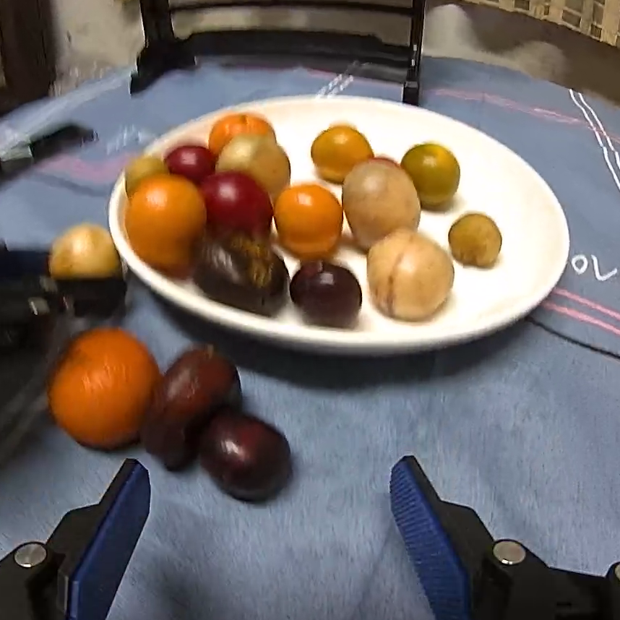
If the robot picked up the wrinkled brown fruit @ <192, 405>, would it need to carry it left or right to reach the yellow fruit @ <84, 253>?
left
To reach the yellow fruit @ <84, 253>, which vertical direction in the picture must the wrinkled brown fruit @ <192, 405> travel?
up
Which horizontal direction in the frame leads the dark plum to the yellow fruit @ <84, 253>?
left
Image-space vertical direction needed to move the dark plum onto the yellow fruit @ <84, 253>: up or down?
up
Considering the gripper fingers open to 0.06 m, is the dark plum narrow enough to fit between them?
yes
